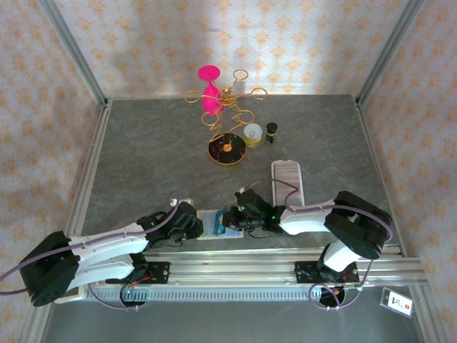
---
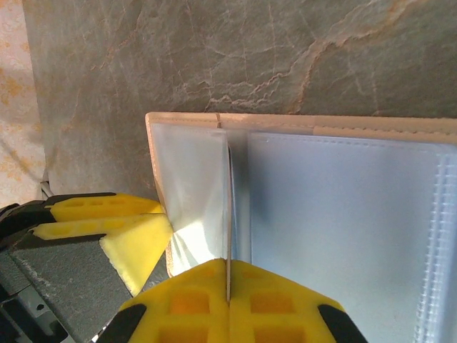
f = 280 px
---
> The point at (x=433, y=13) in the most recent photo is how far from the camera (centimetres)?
6.3
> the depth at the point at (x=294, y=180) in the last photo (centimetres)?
9.3
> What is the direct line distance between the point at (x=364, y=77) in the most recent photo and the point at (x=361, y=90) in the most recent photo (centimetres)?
0.3
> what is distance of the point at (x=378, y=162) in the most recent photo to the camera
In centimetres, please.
7.4
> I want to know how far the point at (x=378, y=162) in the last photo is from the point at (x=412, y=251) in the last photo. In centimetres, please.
2.4
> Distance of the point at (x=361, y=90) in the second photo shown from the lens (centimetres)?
7.7
